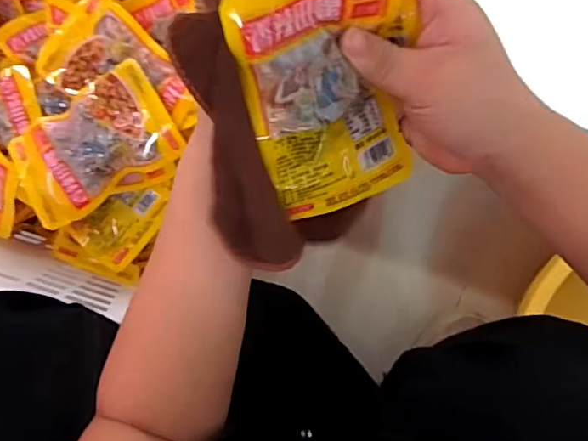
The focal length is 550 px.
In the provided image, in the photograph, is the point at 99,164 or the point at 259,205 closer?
the point at 259,205

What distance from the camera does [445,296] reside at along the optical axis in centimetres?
66.7

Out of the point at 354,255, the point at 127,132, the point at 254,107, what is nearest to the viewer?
the point at 254,107

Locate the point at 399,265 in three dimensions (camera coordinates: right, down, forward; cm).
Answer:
(12.5, 5.4, 65.9)

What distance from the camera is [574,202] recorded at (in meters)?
0.282

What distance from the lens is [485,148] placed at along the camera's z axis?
0.269 metres

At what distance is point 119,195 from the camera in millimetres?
481

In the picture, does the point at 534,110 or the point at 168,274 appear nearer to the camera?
the point at 534,110

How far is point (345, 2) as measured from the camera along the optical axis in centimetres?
25.4

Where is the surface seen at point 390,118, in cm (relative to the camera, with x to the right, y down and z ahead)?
(5.2, -5.5, 30.4)

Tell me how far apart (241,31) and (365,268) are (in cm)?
45.4

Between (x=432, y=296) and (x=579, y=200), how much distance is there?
1.323ft

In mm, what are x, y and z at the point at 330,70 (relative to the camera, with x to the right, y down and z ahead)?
(17, -70, 262)

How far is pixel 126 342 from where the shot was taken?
33.5 centimetres

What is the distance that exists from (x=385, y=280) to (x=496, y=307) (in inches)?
5.03

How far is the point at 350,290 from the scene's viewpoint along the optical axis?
659mm

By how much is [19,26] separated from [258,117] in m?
0.351

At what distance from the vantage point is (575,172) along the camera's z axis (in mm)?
278

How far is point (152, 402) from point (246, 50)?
0.209m

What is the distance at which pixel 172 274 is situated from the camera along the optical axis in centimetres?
32.4

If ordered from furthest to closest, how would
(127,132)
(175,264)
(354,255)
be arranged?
(354,255), (127,132), (175,264)

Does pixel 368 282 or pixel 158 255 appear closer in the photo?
pixel 158 255

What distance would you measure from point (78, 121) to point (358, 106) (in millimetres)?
252
